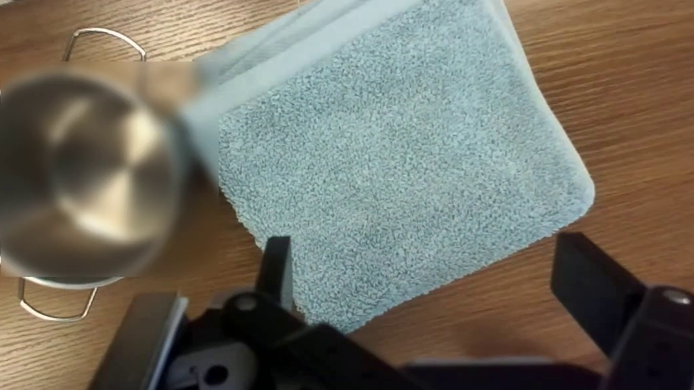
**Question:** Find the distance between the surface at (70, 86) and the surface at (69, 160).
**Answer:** Around 69 mm.

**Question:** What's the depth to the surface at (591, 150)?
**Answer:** It's 284 mm away.

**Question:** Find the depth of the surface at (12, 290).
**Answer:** 295 mm from the camera.

